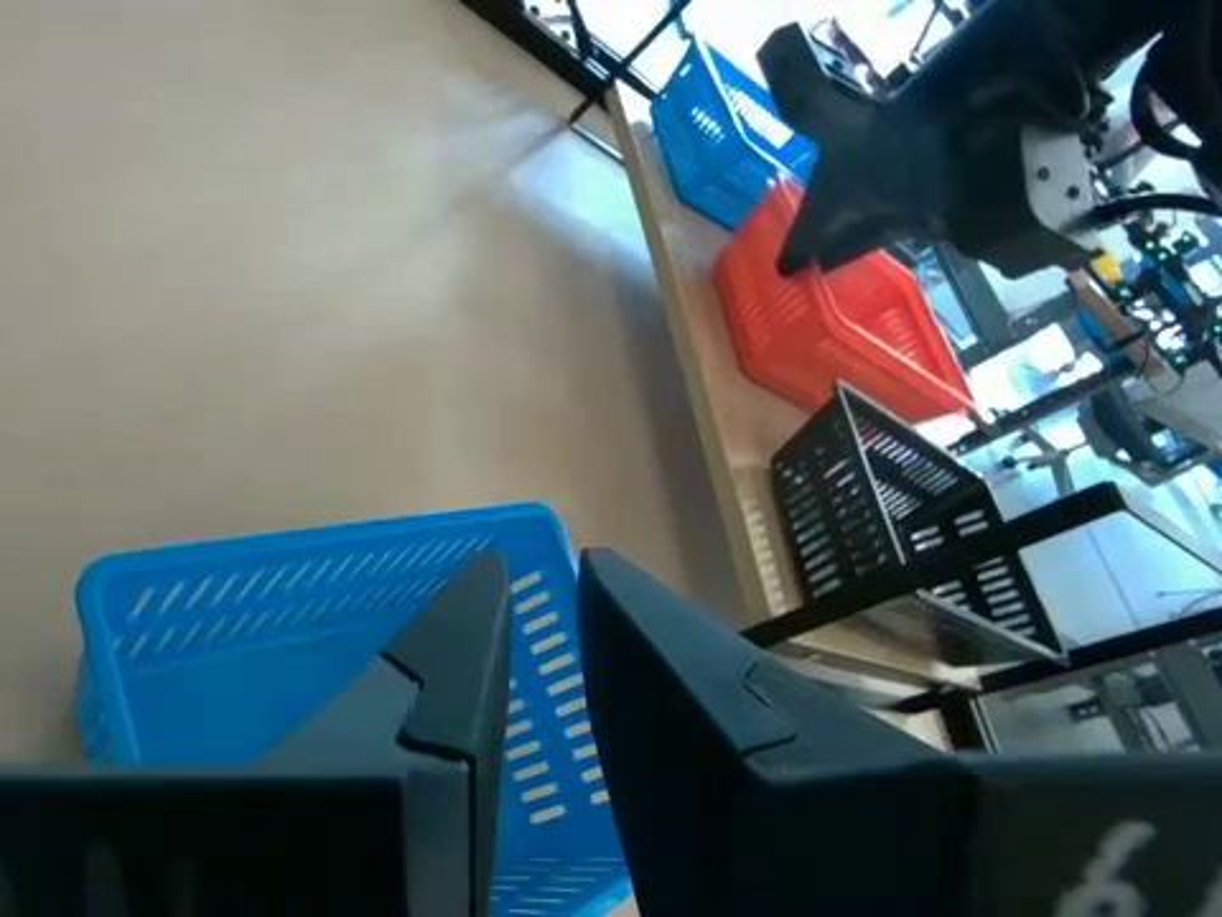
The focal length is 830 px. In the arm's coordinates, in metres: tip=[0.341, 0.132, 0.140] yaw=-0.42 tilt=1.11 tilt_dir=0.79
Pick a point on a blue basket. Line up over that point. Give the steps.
Blue basket: pixel (260, 635)
Spot straight below the gripper: (182, 825)
Gap right in the image ~ 0.009 m
Gap up in the image ~ 0.052 m
Image right, in the arm's axes = (cos(yaw), sin(yaw)) = (cos(-0.42), sin(-0.42)) = (0.913, -0.408)
Image up, in the arm's axes = (-sin(yaw), cos(yaw)) = (0.408, 0.913)
Move = gap right * image right + gap up * image up = 0.009 * (0.913, -0.408) + 0.052 * (0.408, 0.913) = (0.029, 0.044) m
New position = tip + move = (0.341, 0.132) + (0.029, 0.044) = (0.370, 0.176) m
Distance to move = sqrt(0.029**2 + 0.044**2) = 0.053 m
Already lined up (within 0.02 m)? 0.053 >= 0.02, so no
